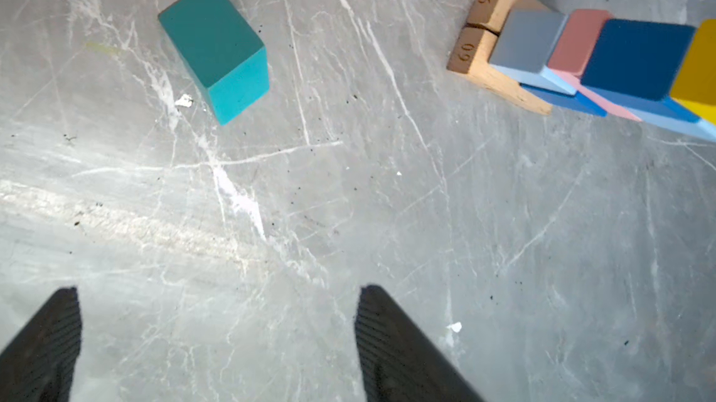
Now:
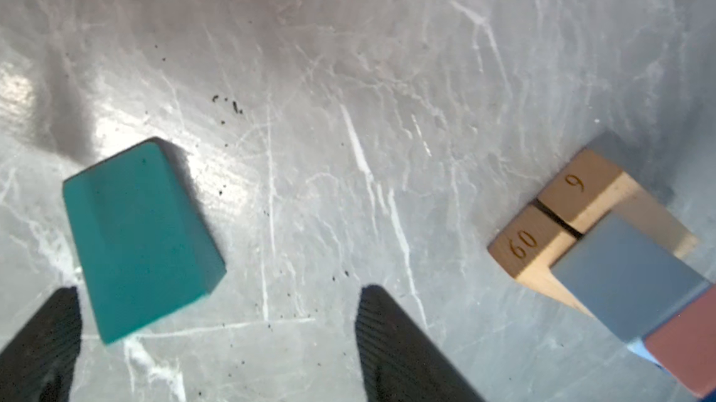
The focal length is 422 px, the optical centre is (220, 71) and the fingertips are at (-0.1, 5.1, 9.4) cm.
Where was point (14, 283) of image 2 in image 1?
[136, 116]
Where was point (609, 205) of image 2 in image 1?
[508, 6]
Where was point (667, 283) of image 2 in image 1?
[549, 27]
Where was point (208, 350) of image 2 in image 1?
[272, 177]
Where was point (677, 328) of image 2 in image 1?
[561, 46]
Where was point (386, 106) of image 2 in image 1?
out of view
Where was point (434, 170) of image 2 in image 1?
[391, 5]
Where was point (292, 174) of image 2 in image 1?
[302, 14]
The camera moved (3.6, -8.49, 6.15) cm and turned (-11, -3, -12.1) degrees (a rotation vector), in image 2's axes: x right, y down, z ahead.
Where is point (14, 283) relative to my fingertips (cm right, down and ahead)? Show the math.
Same point in image 1: (136, 116)
Lens distortion: small
With the camera's turn undone = (136, 116) rotated by (11, 3, 12.1) degrees = (160, 19)
Parallax in y = 19 − 283 = -264 px
Pixels from centre = 19 − 71 = -52 px
Depth = (focal length × move down − pixels from centre × move ahead) ÷ parallax = (422 × (-8.49) − (-52) × 6.15) ÷ (-264) = (-3582.78 − (-319.8)) ÷ (-264) = -3262.98 ÷ (-264) = 12.4 cm
Right of the camera ≈ -6.0 cm
Down from the camera ≈ 5.8 cm
Offset = (right, down, depth) − fingertips = (-6.0, 5.8, 12.4) − (-0.1, 5.1, 9.4) = (-5.9, 0.7, 3.0) cm
Between the fingers? no
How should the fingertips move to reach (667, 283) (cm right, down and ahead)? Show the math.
Same point in image 1: (549, 27)
Lens distortion: small
With the camera's turn undone = (549, 27) rotated by (11, 3, 12.1) degrees = (605, 18)
Parallax in y = 18 − 283 = -265 px
Pixels from centre = 18 − 71 = -53 px
Depth = (focal length × move down − pixels from centre × move ahead) ÷ parallax = (422 × (-8.49) − (-53) × 6.15) ÷ (-265) = (-3582.78 − (-325.95)) ÷ (-265) = -3256.83 ÷ (-265) = 12.3 cm
Right of the camera ≈ 13.1 cm
Down from the camera ≈ 5.8 cm
Offset = (right, down, depth) − fingertips = (13.1, 5.8, 12.3) − (-0.1, 5.1, 9.4) = (13.2, 0.7, 2.9) cm
Between the fingers? no
